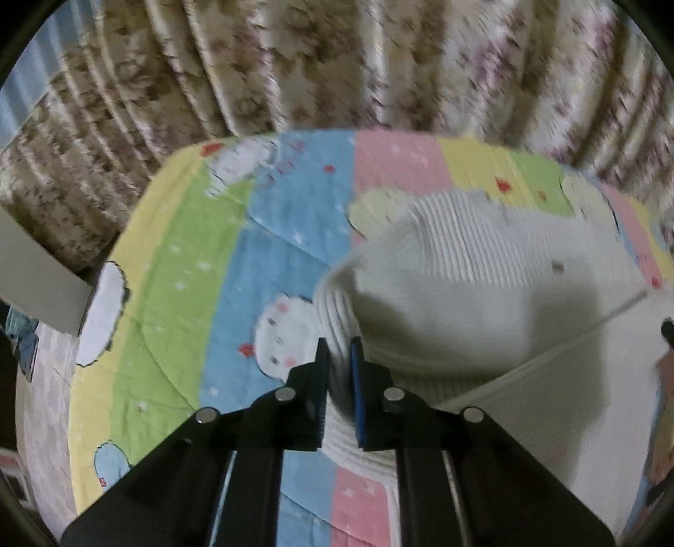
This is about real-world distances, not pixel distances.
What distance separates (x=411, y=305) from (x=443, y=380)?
5.7cm

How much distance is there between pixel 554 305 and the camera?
0.552ft

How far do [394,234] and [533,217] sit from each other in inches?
7.05

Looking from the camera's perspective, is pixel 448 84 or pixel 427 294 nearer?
pixel 427 294

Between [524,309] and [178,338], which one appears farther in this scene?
[178,338]

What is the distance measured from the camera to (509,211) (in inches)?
9.11

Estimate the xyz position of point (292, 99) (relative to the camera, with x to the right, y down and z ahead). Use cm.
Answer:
(-8.7, -34.6, 41.4)

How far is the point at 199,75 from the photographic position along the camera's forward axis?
0.379m

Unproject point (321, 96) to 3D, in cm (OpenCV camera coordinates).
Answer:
(-3.5, -38.9, 46.0)

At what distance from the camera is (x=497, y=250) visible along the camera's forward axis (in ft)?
0.667

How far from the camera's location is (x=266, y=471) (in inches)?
1.84

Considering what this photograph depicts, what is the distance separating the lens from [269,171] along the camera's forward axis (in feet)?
0.941

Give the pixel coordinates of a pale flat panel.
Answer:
[38,286]

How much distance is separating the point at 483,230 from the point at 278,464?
241mm

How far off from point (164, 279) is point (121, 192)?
36.14 inches

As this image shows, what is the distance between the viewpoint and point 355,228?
23.5 cm

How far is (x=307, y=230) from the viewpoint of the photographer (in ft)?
0.779
